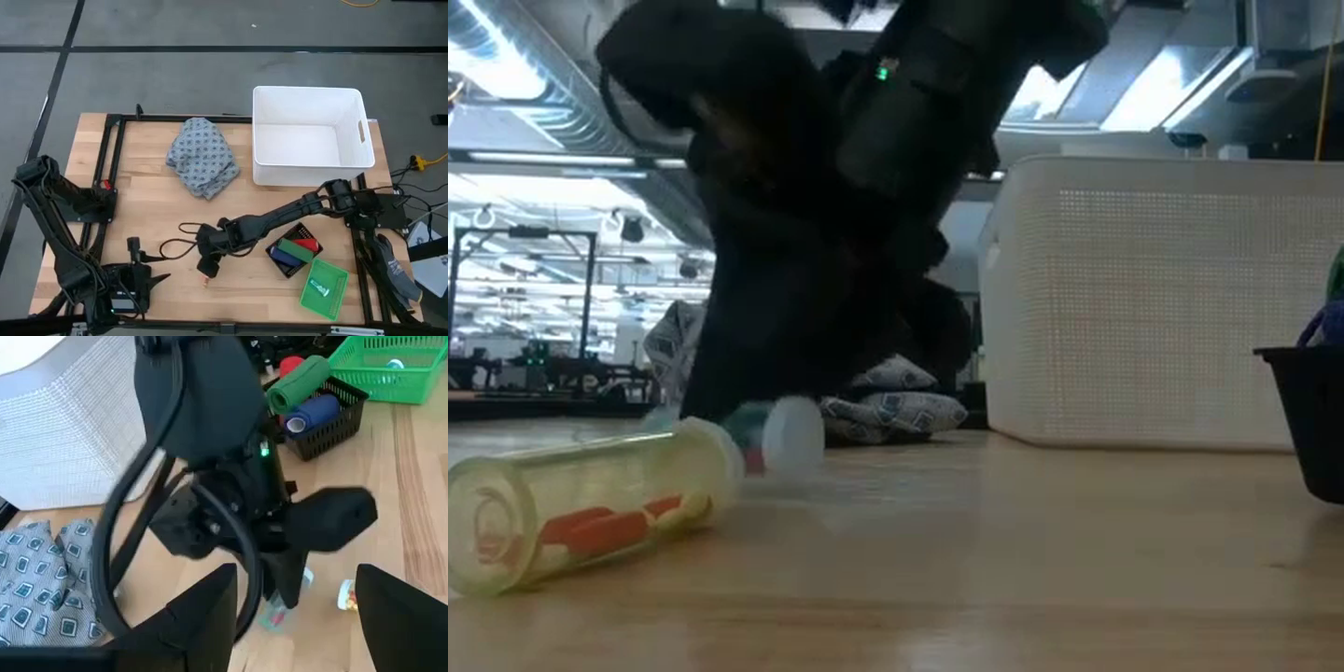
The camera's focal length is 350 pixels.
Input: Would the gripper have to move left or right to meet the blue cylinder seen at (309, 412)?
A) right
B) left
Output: A
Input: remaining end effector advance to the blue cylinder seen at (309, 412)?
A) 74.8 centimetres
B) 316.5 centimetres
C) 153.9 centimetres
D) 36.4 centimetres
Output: D
